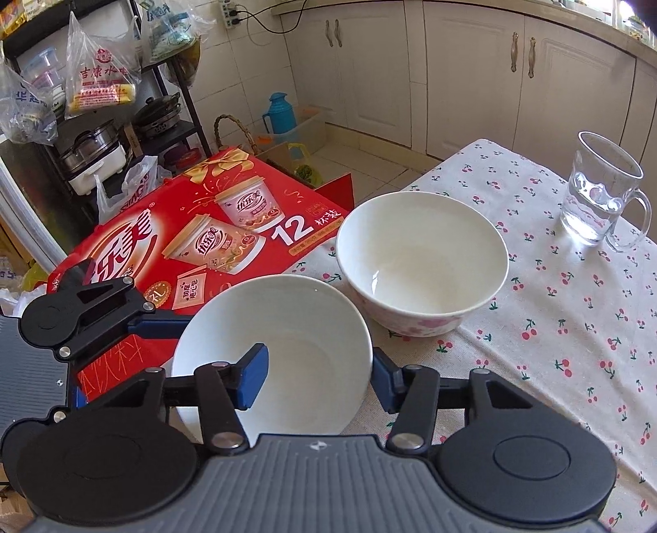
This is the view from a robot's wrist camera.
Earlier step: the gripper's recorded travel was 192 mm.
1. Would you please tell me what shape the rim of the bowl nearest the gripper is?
Round
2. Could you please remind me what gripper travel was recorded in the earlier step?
The recorded gripper travel was 192 mm.
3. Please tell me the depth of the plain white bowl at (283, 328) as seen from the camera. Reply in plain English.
Close to 17.7 cm.
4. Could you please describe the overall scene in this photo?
A two-jawed gripper is reaching over a table covered with a white cloth in a cherry print. On the table are two bowls, a clear glass mug and a large red package, with cupboards and a shelf of kitchen items behind.
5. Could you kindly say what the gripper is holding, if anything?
It isn't holding anything; the jaws are open.
